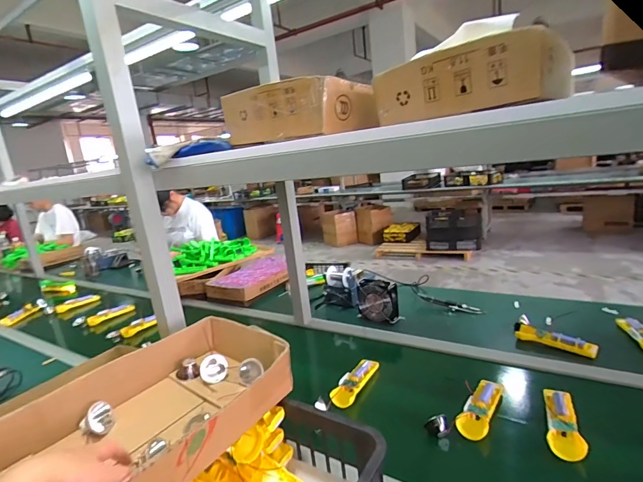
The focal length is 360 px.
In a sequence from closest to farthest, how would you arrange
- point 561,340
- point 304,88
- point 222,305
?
point 304,88 < point 561,340 < point 222,305

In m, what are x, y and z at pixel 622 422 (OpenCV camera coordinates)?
(0.542, 0.327, 0.653)

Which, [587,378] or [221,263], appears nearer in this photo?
[587,378]

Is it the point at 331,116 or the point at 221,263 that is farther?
the point at 221,263

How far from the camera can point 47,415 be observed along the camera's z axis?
493mm

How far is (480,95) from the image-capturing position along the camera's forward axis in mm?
434

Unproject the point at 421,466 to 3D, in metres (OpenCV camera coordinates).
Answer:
(0.185, 0.419, 0.672)

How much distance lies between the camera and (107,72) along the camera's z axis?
0.619 m

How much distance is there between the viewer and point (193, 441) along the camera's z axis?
433mm

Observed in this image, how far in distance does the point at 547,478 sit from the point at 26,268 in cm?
274.0

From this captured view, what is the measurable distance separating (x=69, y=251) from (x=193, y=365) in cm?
235.9

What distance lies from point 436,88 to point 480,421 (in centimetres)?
57.3

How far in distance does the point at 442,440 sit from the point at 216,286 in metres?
0.971

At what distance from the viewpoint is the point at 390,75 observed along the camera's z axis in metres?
0.494

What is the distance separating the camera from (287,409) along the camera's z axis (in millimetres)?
586

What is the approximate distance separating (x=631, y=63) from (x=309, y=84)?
35.6cm

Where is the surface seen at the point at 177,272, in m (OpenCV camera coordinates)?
(-0.643, 0.138, 1.613)

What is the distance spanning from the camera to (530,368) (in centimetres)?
80.2

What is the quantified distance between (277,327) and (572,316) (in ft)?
2.790

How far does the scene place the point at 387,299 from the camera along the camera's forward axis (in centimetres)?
105.3

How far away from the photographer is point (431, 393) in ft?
2.435

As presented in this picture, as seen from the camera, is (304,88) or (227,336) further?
(227,336)

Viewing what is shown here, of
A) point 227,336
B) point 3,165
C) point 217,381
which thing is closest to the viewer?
point 217,381
